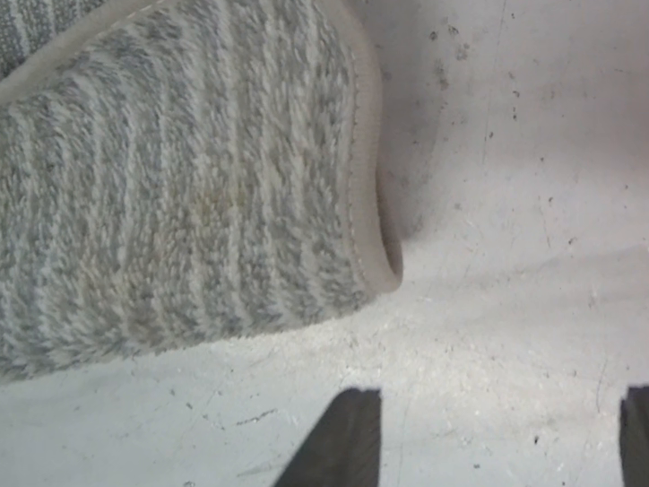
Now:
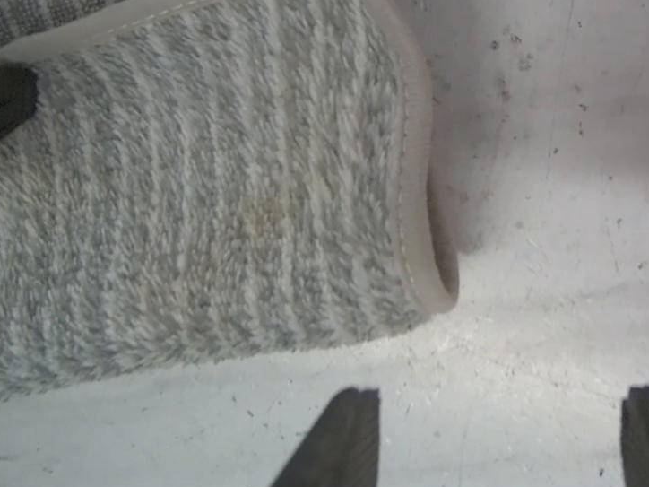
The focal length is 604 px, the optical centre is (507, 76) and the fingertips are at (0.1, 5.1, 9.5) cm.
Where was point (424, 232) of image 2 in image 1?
[372, 215]
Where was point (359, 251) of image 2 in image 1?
[308, 235]
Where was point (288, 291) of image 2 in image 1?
[234, 278]
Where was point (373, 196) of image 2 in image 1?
[323, 182]
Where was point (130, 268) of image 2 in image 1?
[67, 263]
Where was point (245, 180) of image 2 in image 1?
[192, 171]
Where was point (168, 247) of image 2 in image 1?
[108, 240]
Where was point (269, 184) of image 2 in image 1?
[217, 174]
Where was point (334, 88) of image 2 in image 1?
[286, 79]
